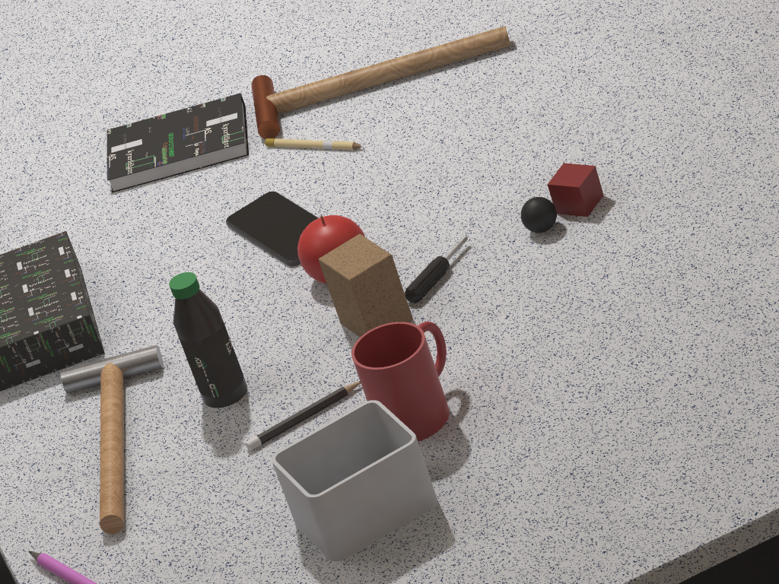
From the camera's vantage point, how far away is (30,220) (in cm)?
393.9

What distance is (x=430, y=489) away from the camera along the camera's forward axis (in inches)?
128.81

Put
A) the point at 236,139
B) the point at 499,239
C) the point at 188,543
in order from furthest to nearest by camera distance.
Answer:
the point at 236,139
the point at 499,239
the point at 188,543

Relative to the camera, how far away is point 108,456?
11.347 ft

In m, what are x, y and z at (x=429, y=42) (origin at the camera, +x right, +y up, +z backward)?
(0.049, 0.306, -4.023)

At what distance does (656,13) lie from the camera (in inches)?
154.86

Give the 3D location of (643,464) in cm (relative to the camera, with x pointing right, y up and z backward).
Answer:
(25.1, -17.0, -324.8)

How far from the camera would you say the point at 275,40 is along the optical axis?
13.545 feet

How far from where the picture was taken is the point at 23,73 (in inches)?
166.83

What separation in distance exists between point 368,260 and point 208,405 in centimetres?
23.3

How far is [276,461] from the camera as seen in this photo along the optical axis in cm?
327.1

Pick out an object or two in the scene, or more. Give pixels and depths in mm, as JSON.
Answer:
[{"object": "ball", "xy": [538, 214], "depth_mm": 3597}, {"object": "bin", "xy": [354, 480], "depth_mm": 3219}]

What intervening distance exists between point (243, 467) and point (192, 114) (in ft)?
2.316

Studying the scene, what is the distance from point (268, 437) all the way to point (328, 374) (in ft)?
0.379

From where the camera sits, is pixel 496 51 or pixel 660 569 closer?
pixel 660 569

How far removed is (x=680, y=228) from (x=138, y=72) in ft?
2.940

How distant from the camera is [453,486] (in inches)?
129.97

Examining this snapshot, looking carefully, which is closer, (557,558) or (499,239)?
(557,558)
